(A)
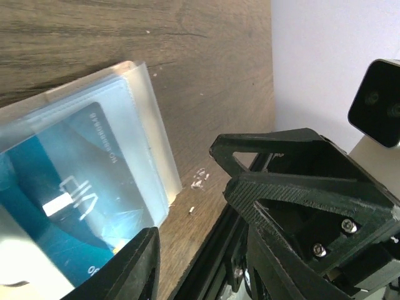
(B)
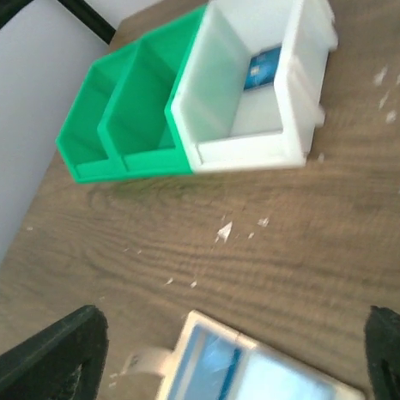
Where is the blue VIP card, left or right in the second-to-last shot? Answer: Left
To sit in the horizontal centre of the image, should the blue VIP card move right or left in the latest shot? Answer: Left
